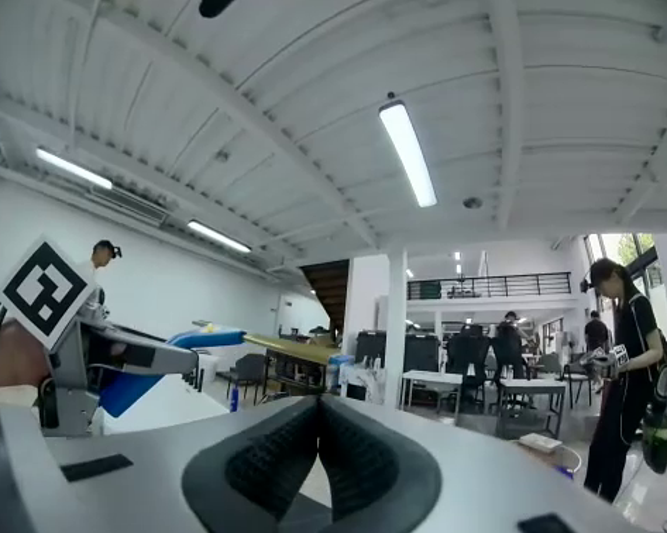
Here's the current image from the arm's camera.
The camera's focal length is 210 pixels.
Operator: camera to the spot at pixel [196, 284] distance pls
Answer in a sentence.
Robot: The camera depth at the spot at pixel [196, 284] is 427 cm.
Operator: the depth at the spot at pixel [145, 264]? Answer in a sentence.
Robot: The z-distance from the camera to the spot at pixel [145, 264] is 336 cm.
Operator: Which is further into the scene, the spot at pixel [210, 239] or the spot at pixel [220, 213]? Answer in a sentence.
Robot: Between the spot at pixel [210, 239] and the spot at pixel [220, 213], the one lying at greater depth is the spot at pixel [210, 239].
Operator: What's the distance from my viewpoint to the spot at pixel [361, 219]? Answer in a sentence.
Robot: In this image, the depth of the spot at pixel [361, 219] is roughly 345 cm.
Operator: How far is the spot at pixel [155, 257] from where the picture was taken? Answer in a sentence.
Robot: Seen from the camera, the spot at pixel [155, 257] lies at a depth of 354 cm.
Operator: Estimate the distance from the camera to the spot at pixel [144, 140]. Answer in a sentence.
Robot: The range from the camera to the spot at pixel [144, 140] is 186 cm.
